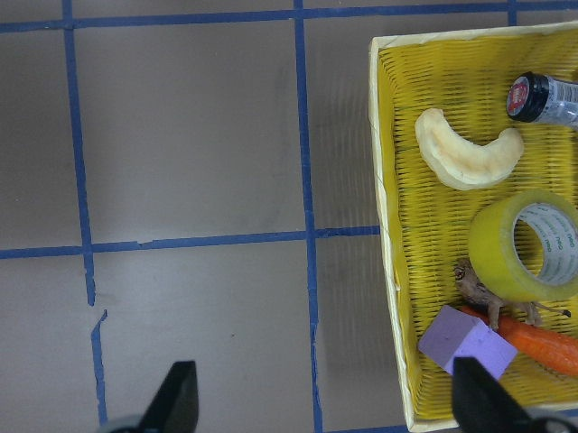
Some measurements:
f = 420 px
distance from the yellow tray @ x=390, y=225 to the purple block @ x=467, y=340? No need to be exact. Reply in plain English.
The Euclidean distance from the yellow tray @ x=390, y=225 to the purple block @ x=467, y=340 measures 13 cm.

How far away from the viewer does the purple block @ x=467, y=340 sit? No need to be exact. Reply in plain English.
The photo places the purple block @ x=467, y=340 at a depth of 41 cm.

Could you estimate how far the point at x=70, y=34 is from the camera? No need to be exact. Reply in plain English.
Measured from the camera, the point at x=70, y=34 is 43 cm away.

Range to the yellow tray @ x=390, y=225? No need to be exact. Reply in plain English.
Seen from the camera, the yellow tray @ x=390, y=225 lies at a depth of 41 cm.

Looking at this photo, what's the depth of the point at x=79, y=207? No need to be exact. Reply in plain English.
The z-distance from the camera to the point at x=79, y=207 is 45 cm.

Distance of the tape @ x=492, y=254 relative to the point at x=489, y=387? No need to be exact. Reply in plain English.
The distance separating the point at x=489, y=387 and the tape @ x=492, y=254 is roughly 31 cm.

